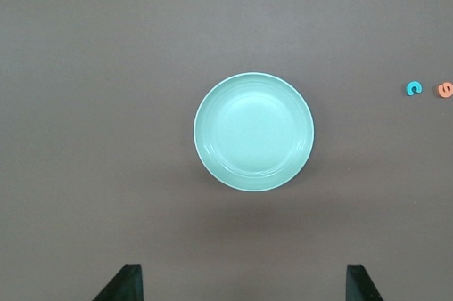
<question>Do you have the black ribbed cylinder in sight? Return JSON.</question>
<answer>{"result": false}</answer>
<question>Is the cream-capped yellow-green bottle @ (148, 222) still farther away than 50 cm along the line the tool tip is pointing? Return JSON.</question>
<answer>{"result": null}</answer>
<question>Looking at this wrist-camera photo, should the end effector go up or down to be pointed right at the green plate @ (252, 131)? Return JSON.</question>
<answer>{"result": "up"}</answer>
